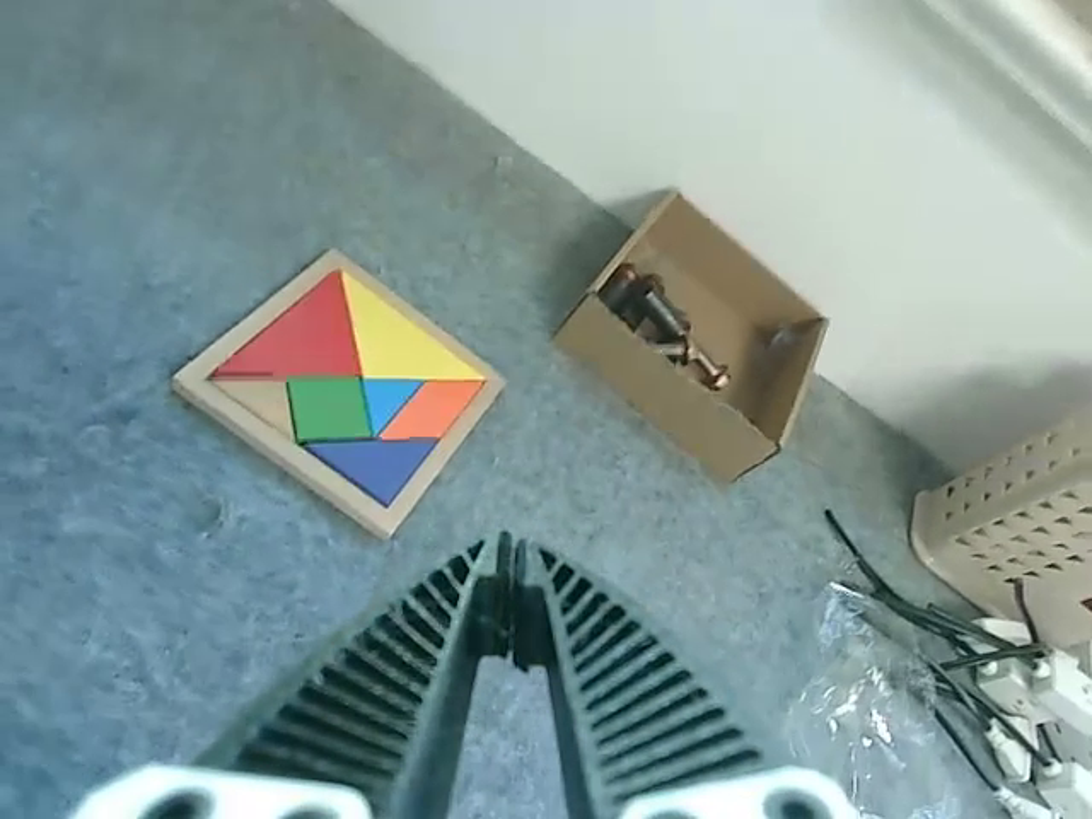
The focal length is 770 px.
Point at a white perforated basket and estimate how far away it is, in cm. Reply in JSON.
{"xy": [1022, 522], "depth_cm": 50.2}
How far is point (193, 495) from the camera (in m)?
0.333
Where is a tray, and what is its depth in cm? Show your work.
Location: (224, 398)
Edges: (248, 314), (446, 463)
Span in the image = √((446 - 248)² + (463 - 314)²) = 248 px
Real span ≈ 12.1 cm
Distance = focal length × real span / span in the image = 770 × 12.1 / 248 = 37.6 cm
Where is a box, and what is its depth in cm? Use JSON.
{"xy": [700, 355], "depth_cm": 52.0}
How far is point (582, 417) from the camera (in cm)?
46.3
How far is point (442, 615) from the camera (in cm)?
10.7
